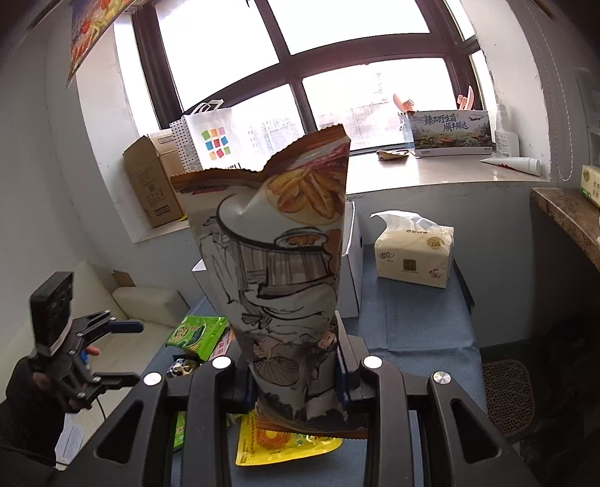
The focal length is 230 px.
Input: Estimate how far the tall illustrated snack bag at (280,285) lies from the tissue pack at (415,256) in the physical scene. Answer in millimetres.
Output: The tissue pack at (415,256) and the tall illustrated snack bag at (280,285) sit about 341 mm from each other.
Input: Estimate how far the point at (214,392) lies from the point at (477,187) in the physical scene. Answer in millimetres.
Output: The point at (477,187) and the point at (214,392) sit about 561 mm from each other.
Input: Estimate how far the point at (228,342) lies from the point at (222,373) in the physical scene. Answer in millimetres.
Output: The point at (222,373) and the point at (228,342) sit about 247 mm from each other.
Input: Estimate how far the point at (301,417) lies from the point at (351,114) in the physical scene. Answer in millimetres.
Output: The point at (351,114) and the point at (301,417) sit about 1071 mm from each other.
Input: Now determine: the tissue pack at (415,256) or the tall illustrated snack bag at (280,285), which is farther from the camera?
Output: Of the two, the tissue pack at (415,256) and the tall illustrated snack bag at (280,285), the farther is the tissue pack.
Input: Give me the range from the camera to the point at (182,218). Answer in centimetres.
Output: In this image, the depth of the point at (182,218) is roughly 84.3 cm.
